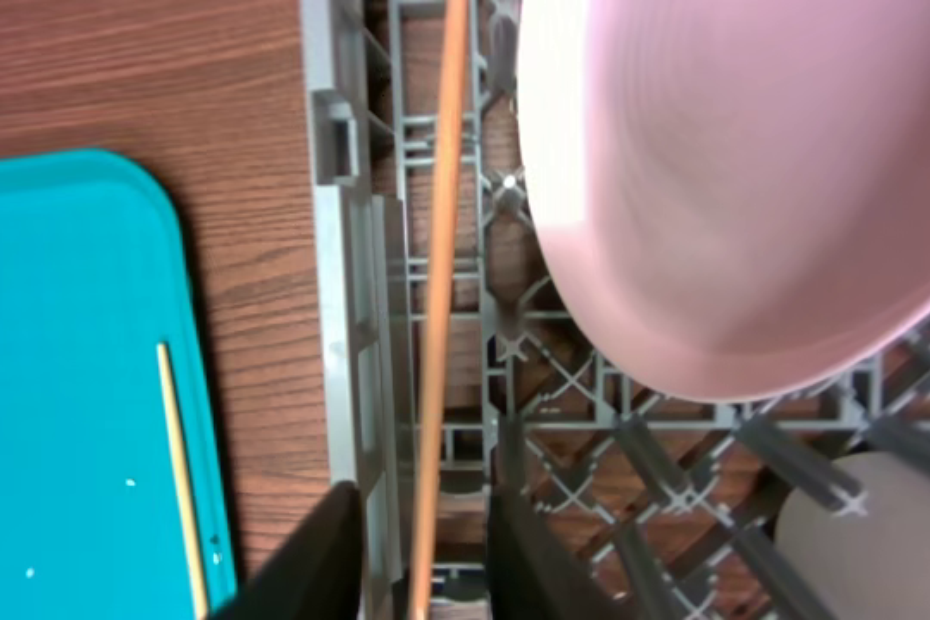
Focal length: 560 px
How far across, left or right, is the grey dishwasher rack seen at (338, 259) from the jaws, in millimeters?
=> left 27 mm
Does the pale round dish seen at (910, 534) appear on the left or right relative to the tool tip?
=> right
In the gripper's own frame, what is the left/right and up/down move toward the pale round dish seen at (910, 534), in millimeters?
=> right 166 mm; down 78 mm
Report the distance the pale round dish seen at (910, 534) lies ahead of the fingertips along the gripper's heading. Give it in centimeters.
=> 6.9 cm
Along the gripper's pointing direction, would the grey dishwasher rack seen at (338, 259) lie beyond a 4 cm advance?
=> yes
